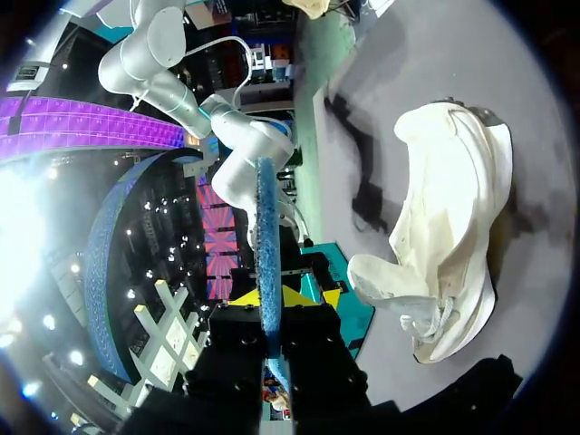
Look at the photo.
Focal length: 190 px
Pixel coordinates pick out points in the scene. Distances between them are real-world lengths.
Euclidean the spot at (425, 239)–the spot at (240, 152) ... 33.4 cm
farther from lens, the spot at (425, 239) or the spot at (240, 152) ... the spot at (240, 152)
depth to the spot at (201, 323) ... 600.9 cm
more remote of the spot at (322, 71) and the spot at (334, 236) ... the spot at (322, 71)
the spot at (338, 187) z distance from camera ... 62.4 cm
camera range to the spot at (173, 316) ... 467.5 cm
